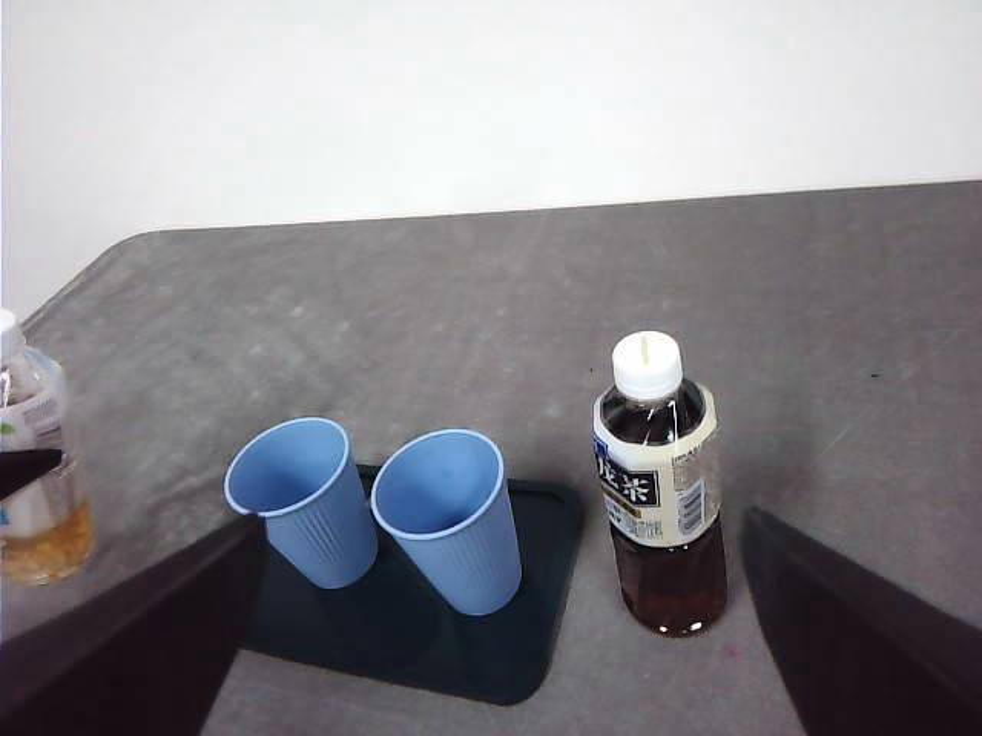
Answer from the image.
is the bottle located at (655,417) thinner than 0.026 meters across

no

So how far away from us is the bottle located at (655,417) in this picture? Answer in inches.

12.5 inches

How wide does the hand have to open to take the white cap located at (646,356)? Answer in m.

0.029 meters

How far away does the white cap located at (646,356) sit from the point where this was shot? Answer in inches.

12.3 inches

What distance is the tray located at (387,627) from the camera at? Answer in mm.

468 millimeters

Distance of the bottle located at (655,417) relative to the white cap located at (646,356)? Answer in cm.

2.9 centimeters

